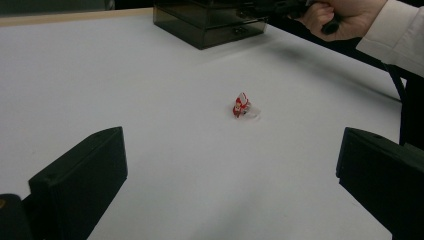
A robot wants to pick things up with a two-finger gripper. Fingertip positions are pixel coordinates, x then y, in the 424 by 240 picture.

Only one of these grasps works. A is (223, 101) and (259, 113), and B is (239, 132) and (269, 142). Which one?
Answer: A

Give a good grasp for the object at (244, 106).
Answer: [[226, 102], [256, 114]]

